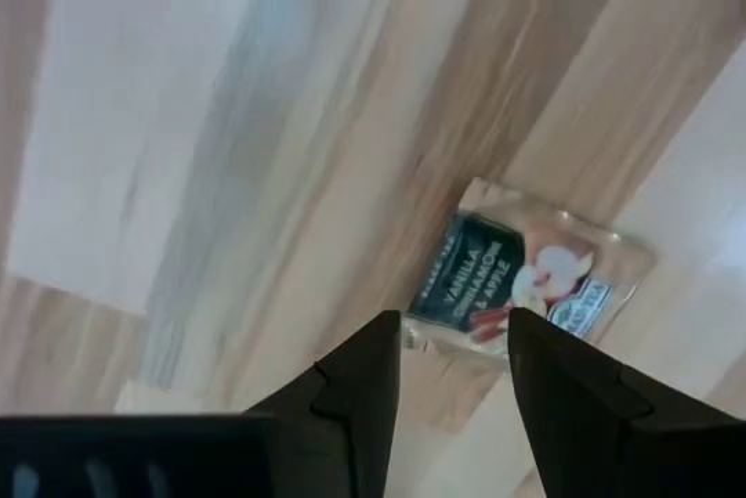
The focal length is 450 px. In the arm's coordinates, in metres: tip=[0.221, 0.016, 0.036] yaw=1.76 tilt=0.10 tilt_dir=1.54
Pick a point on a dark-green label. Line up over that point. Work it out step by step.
Dark-green label: at (477, 271)
Spot straight below the gripper: (434, 262)
Offset right in the picture ≈ 0.015 m
Offset up in the picture ≈ -0.004 m
Picture right, in the arm's axes = (cos(yaw), sin(yaw)) = (cos(1.76), sin(1.76)) = (-0.188, 0.982)
Picture up, in the arm's axes = (-sin(yaw), cos(yaw)) = (-0.982, -0.188)
Move = offset right × picture right + offset up × picture up = 0.015 × (-0.188, 0.982) + (-0.004) × (-0.982, -0.188) = (0.001, 0.015) m
Target = tip + move = (0.221, 0.016) + (0.001, 0.015) = (0.222, 0.031) m
Length of the move = √(0.001² + 0.015²) = 0.015 m
Lined up before the move (within 0.02 m)? 0.015 < 0.02, so yes
